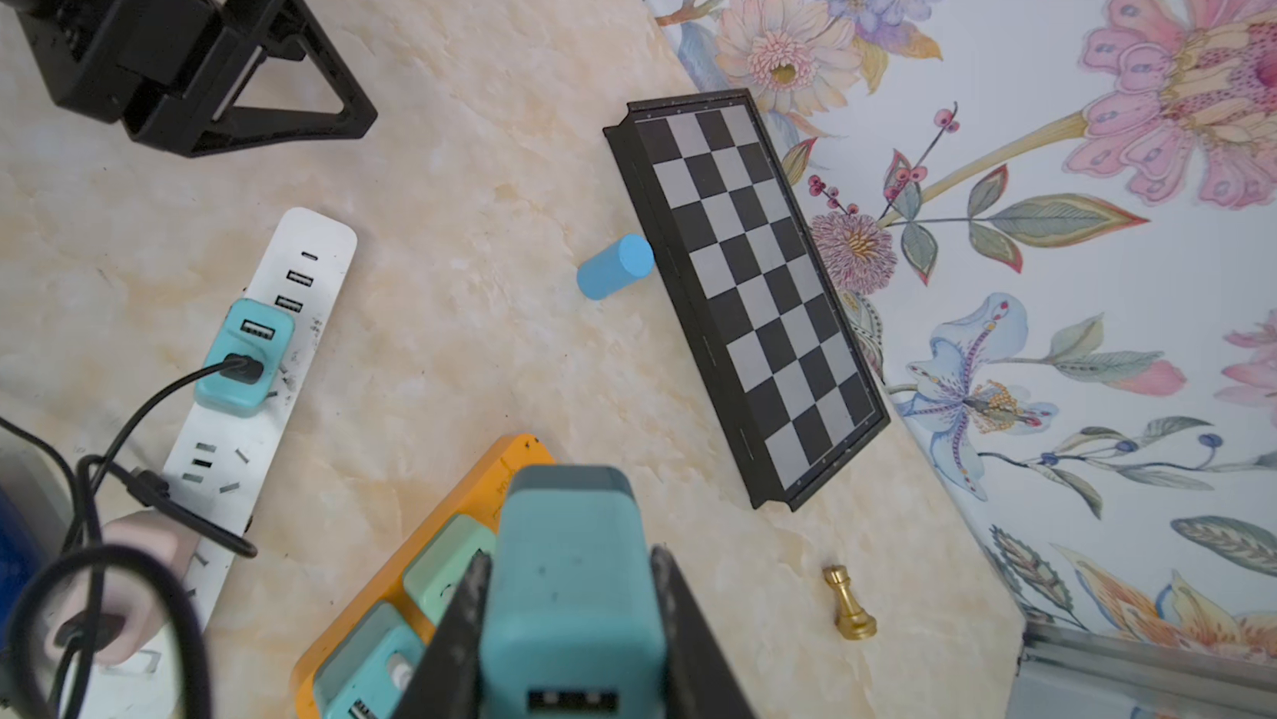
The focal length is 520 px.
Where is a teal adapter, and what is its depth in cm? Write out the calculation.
Pixel: (574, 650)
Edges: (484, 620), (662, 622)
Size in pixels = √((662 - 484)² + (622 - 620)²) = 178 px
Actual size ≈ 2.4 cm
Distance = focal length · actual size / size in pixels = 520 · 2.4 / 178 = 7.0 cm
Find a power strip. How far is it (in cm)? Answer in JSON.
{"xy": [215, 471], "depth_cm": 25.1}
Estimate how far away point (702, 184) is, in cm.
43.6
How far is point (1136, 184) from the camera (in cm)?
36.8
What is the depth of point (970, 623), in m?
0.513
